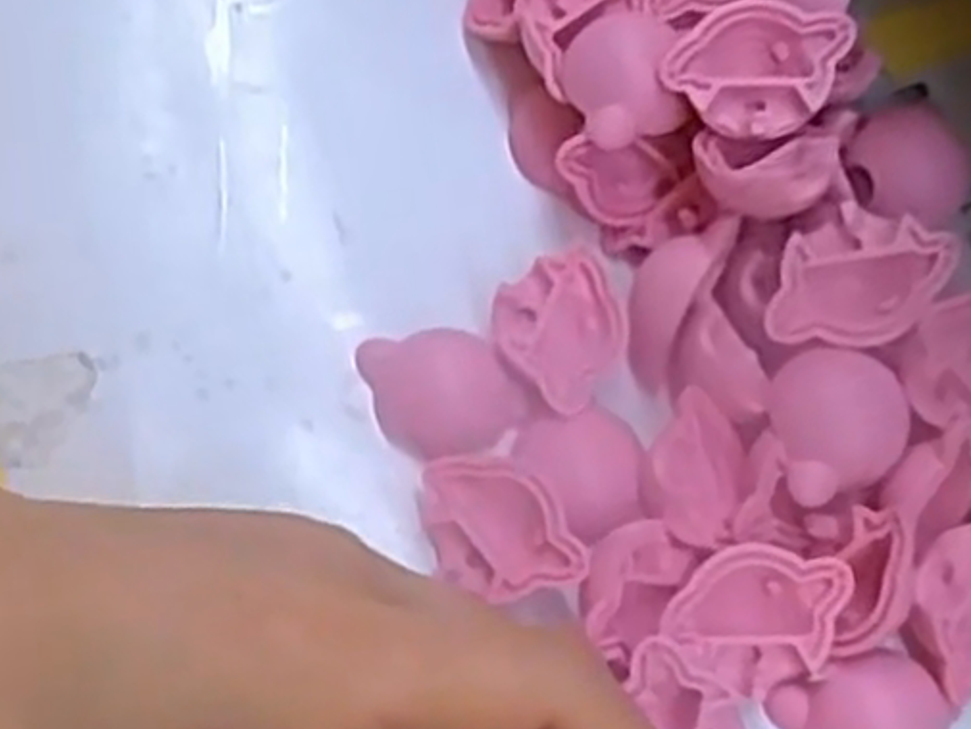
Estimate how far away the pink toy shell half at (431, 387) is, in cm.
30.0
